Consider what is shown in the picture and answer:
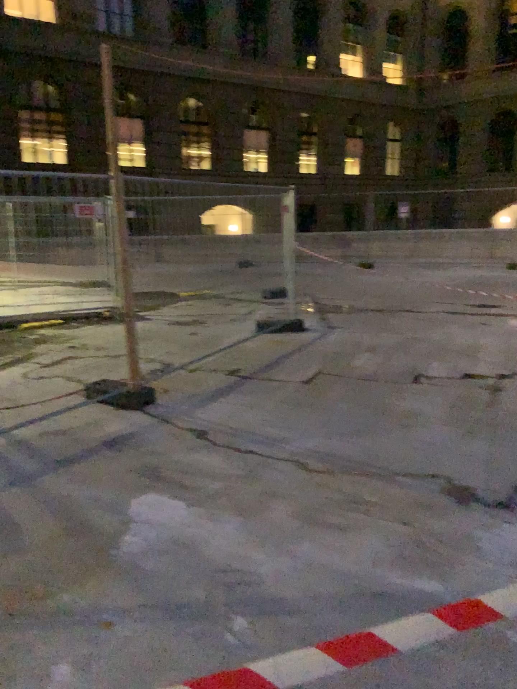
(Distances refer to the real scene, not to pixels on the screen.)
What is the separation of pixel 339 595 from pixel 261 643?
16.7 inches

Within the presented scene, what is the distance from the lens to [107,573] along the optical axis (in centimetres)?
265

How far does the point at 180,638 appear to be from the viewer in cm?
222

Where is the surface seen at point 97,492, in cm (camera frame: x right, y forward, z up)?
(-96, 344, -94)

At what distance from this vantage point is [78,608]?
2.41 m

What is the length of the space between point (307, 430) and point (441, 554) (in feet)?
5.71

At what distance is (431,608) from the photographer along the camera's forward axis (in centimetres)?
234

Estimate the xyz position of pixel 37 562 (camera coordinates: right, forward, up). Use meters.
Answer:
(-1.06, 2.75, -1.09)

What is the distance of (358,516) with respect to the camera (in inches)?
121

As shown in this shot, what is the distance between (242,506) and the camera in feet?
10.6

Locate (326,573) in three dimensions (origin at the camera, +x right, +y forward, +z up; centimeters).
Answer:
(31, 260, -107)

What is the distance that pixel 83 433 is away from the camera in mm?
4332

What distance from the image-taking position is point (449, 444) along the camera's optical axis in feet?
13.0

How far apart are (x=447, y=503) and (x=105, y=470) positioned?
83.4 inches

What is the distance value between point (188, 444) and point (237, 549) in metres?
1.41

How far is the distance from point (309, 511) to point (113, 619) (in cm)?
122

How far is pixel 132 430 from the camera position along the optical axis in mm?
4367
